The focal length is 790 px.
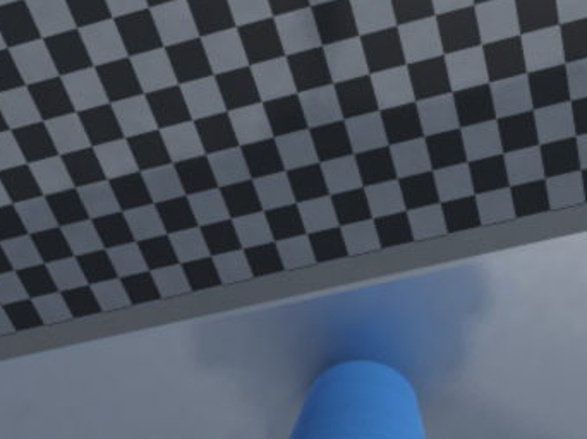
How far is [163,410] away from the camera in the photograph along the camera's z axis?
36.6 centimetres

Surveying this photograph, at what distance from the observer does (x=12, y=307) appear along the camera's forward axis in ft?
4.499

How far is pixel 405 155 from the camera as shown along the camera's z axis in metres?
1.173

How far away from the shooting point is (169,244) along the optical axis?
1.285 metres

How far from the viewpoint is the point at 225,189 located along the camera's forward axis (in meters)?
1.234

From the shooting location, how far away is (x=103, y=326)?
1.206 ft

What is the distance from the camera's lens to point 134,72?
1180mm
